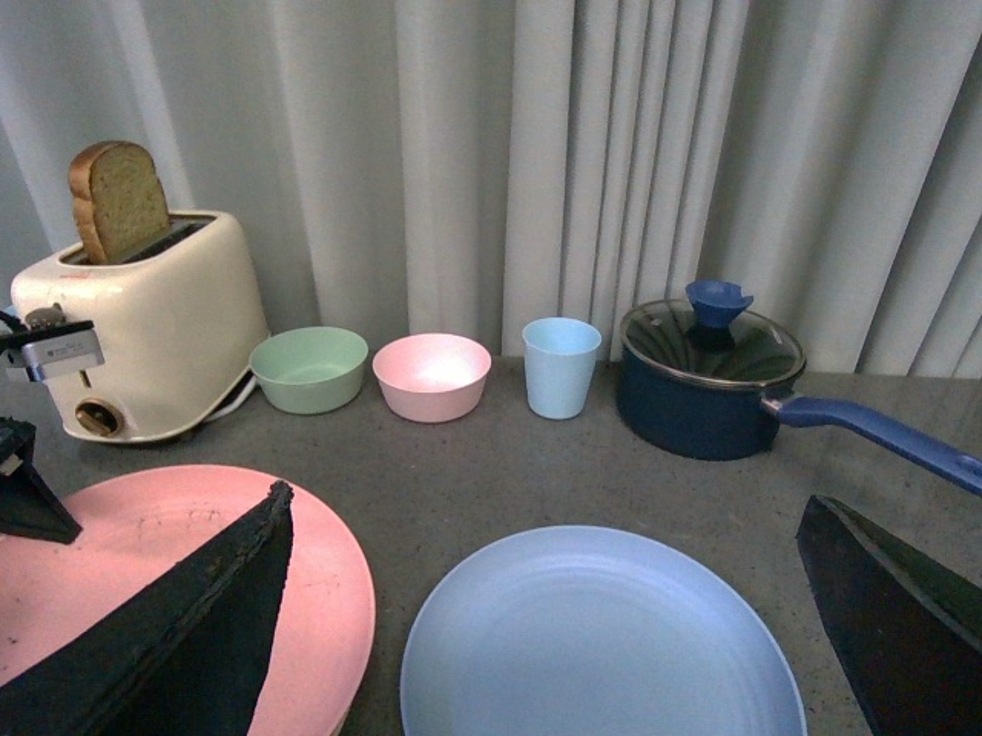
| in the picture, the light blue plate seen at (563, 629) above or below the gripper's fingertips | below |
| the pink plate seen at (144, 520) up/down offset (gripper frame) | 23.5cm down |
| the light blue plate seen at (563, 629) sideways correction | 3.8cm right |
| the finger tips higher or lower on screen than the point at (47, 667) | higher |
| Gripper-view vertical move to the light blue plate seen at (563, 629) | down |
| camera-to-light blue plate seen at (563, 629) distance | 39.1cm |
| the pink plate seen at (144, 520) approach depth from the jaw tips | 24.4cm |
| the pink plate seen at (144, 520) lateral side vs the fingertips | left |
